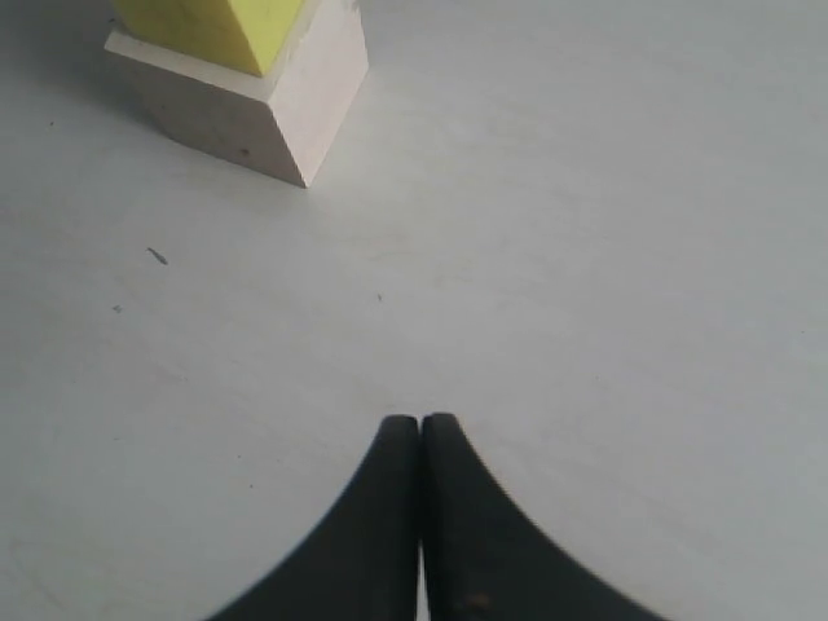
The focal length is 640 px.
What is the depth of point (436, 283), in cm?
31.8
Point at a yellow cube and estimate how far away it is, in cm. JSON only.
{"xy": [239, 35], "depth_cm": 24.0}
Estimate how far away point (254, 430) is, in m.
0.301
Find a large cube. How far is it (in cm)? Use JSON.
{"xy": [272, 123], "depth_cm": 27.7}
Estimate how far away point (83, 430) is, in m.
0.306
